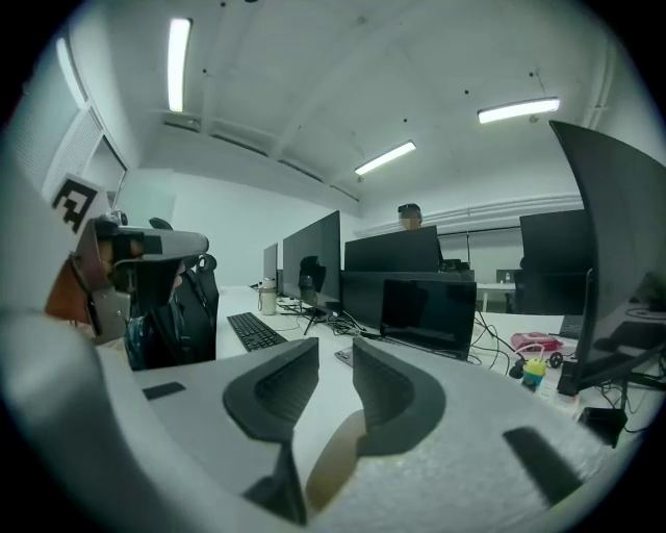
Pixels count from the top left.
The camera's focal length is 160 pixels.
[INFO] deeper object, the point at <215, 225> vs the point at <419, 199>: the point at <419, 199>
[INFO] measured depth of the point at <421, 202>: 3.01 metres
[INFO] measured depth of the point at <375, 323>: 0.65 metres
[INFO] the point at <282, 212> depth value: 2.98 metres
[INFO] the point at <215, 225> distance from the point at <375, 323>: 2.79 metres
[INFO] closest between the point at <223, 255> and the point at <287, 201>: the point at <223, 255>
